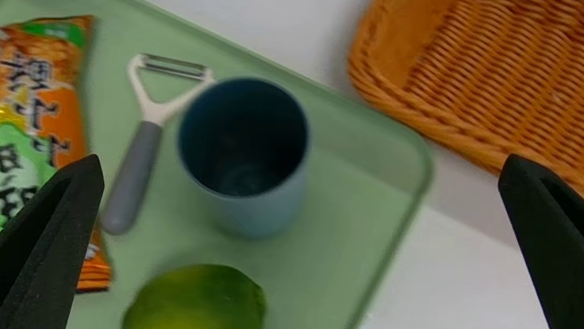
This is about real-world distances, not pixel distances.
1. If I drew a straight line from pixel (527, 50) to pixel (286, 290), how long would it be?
Just about 10.2 inches.
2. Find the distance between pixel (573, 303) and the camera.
Roughly 3.5 inches from the viewpoint.
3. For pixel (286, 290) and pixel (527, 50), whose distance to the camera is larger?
It's pixel (527, 50).
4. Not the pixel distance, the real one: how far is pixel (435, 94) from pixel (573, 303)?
I get 12.6 inches.
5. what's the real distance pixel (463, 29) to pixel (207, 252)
Somewhere around 10.2 inches.
